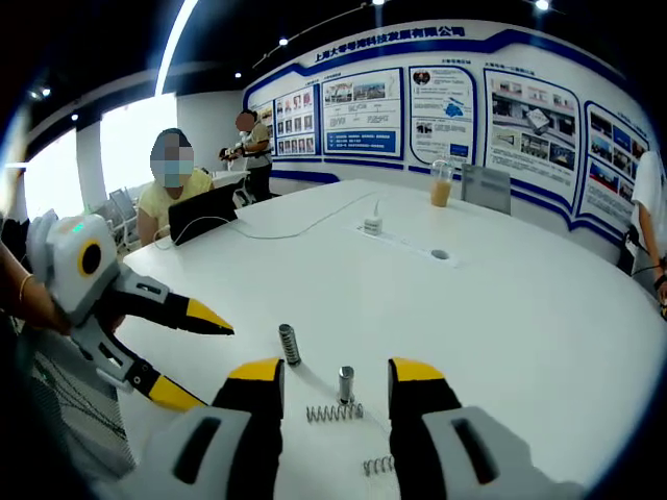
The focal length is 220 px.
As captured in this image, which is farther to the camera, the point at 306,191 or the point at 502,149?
the point at 502,149

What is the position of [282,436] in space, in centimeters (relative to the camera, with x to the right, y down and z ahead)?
(-4.9, 16.2, 14.4)

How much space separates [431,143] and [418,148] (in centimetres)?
16.2

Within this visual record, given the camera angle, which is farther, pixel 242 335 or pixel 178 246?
pixel 178 246

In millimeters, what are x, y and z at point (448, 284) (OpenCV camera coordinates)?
(189, 47, 337)

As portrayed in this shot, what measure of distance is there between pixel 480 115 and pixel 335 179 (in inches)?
80.18

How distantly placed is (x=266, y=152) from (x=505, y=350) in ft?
8.593

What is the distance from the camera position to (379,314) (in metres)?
0.287

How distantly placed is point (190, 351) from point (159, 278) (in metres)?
0.253

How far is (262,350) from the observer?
234 mm

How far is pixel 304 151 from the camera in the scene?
9.907 feet

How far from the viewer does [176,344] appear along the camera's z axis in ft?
0.736

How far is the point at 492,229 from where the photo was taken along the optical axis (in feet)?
1.840

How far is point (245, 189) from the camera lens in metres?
2.220

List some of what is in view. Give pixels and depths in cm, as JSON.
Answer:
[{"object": "bare pin", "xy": [344, 382], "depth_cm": 15.4}, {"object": "cup", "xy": [443, 190], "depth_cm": 69.8}]

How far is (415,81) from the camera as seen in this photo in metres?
1.538

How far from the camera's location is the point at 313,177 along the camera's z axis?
315.0 centimetres

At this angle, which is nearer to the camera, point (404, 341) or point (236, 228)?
point (404, 341)
